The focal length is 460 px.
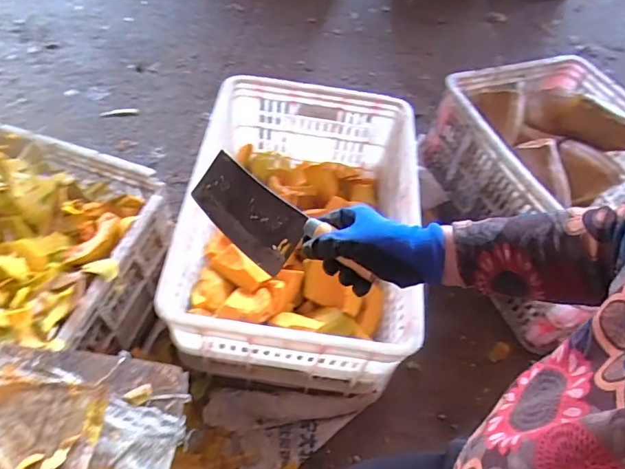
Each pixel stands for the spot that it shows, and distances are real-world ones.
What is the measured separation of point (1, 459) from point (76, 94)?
3.433ft

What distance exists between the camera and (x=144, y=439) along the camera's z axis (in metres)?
0.494

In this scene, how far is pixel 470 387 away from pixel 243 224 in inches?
23.66

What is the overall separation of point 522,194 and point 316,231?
1.525 feet

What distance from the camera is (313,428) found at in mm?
794

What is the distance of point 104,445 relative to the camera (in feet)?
1.591

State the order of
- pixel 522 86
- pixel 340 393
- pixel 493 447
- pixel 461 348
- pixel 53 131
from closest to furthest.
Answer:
1. pixel 493 447
2. pixel 340 393
3. pixel 461 348
4. pixel 522 86
5. pixel 53 131

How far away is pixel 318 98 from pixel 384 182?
0.687 feet

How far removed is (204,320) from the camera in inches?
23.59

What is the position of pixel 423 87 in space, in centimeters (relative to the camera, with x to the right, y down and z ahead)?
(32.0, -42.6, 135.6)

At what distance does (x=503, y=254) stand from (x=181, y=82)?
3.816ft

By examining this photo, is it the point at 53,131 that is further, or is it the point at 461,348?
the point at 53,131

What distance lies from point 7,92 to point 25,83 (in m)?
0.054

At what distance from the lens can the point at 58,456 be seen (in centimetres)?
46.4

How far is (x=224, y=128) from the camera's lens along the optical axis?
970mm

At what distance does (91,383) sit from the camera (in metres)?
0.520

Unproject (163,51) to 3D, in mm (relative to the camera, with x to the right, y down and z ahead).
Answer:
(-447, -552, 1383)

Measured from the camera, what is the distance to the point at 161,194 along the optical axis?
0.717 meters

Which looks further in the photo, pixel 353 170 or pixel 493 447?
pixel 353 170

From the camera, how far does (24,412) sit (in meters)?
0.491

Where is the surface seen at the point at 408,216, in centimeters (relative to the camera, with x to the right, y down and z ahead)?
(16.6, -3.2, 80.8)

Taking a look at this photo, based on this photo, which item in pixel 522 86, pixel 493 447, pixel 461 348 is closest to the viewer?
pixel 493 447

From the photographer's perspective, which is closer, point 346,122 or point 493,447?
point 493,447
